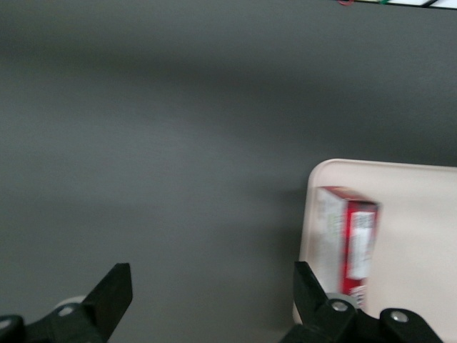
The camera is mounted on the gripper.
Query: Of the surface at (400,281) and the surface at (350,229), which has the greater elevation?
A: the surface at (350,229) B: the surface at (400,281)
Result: A
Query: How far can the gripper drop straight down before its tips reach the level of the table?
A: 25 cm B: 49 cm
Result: A
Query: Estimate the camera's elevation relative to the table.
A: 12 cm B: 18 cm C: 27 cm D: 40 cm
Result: D
